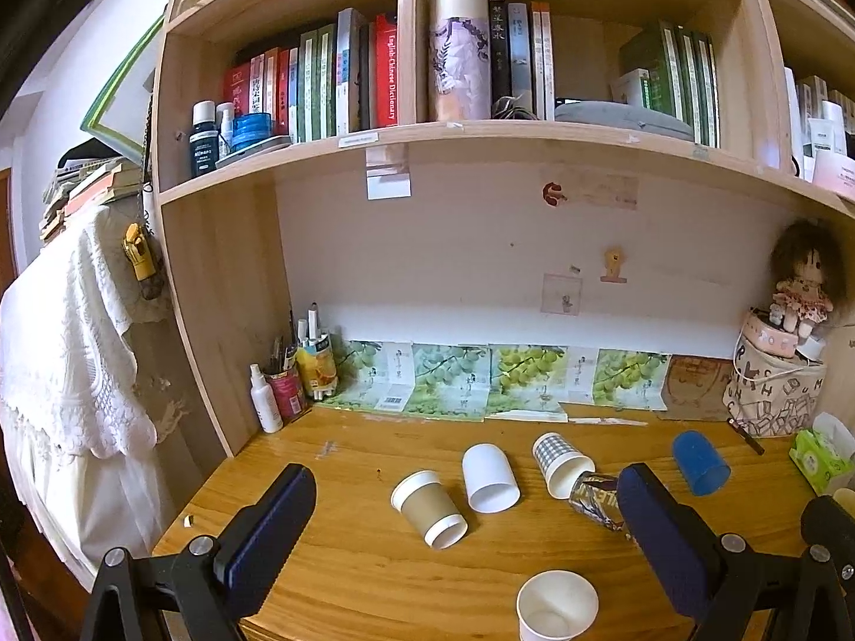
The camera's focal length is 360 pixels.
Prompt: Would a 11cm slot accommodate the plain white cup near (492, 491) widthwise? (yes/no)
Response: Yes.

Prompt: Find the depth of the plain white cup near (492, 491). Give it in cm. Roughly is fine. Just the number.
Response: 45

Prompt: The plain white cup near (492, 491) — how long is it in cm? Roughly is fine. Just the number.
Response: 10

